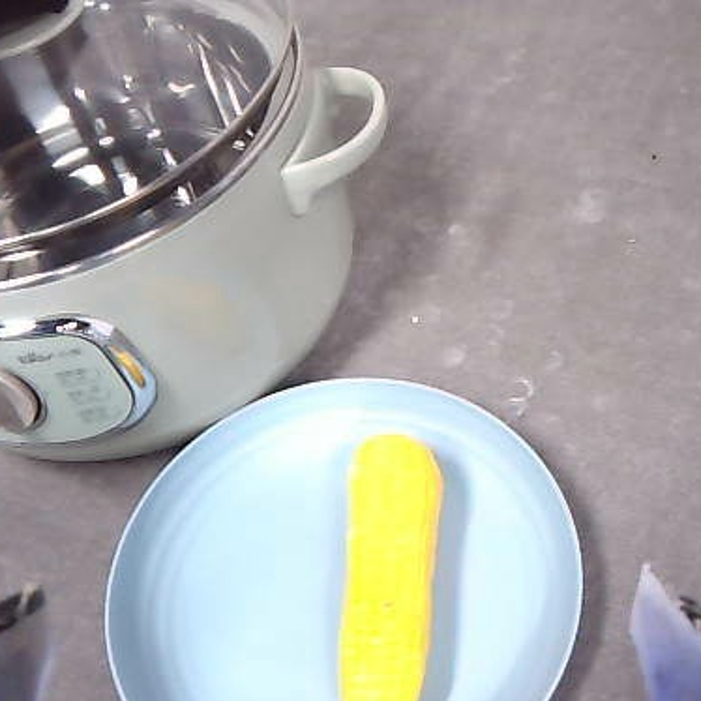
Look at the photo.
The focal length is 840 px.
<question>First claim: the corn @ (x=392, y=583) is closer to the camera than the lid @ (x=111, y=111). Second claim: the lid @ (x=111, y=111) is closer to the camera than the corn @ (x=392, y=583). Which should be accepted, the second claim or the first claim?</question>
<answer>the first claim</answer>
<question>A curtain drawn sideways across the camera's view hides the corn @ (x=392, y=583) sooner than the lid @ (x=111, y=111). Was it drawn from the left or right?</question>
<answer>right</answer>
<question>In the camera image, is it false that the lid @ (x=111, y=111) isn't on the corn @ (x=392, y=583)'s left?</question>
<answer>yes</answer>
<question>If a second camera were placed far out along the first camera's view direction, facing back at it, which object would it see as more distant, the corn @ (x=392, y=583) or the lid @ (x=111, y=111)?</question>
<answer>the corn</answer>
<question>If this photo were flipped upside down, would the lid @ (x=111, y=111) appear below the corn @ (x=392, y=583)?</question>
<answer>yes</answer>
